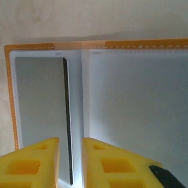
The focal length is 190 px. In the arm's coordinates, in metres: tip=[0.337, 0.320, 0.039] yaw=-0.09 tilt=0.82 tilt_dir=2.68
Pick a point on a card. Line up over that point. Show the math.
Card: at (66, 117)
Spot straight below the gripper: (102, 129)
Gap right in the picture ≈ -0.020 m
Gap up in the picture ≈ 0.004 m
Picture right, in the arm's axes = (cos(yaw), sin(yaw)) = (cos(-0.09), sin(-0.09)) = (0.996, -0.090)
Picture up, in the arm's axes = (-sin(yaw), cos(yaw)) = (0.090, 0.996)
Move = gap right × picture right + gap up × picture up = -0.020 × (0.996, -0.090) + 0.004 × (0.090, 0.996) = (-0.020, 0.006) m
Target = tip + move = (0.337, 0.320) + (-0.020, 0.006) = (0.317, 0.326) m
Distance to move = √((-0.020)² + 0.006²) = 0.021 m
Lined up to begin with (within 0.02 m)? 0.021 ≥ 0.02, so no
